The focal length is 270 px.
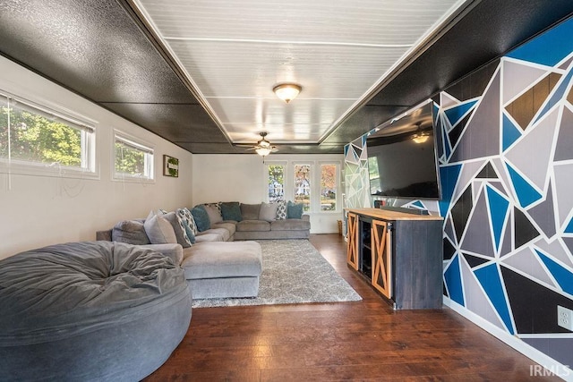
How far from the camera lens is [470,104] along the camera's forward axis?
251cm

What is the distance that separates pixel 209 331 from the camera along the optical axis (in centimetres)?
231

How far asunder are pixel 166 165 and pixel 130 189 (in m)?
1.57

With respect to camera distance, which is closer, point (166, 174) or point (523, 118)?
point (523, 118)

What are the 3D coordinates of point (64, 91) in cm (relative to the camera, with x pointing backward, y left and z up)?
(-273, 224, 100)

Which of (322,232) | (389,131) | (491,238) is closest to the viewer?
(491,238)

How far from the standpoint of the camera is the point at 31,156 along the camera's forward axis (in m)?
2.40

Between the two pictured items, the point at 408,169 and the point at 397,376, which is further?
the point at 408,169

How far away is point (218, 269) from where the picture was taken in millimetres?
2930

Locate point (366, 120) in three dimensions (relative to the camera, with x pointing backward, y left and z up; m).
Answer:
(-4.18, -1.24, 1.10)

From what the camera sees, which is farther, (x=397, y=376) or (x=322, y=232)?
(x=322, y=232)

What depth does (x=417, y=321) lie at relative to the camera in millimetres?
2486

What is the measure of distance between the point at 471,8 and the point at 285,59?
137 cm

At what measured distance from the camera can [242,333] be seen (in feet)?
7.48

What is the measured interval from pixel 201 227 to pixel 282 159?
3262 millimetres

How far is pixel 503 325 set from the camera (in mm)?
2139

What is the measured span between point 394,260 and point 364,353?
3.51 feet

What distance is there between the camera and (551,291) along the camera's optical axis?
5.85ft

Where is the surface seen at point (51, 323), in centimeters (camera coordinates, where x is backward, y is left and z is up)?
(-144, 126, -71)

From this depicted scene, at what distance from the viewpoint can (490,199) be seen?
228cm

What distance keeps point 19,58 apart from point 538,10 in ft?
12.1

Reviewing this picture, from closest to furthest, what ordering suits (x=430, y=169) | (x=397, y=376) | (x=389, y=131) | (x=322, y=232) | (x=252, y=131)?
(x=397, y=376), (x=430, y=169), (x=389, y=131), (x=252, y=131), (x=322, y=232)

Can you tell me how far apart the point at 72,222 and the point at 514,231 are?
13.1 feet
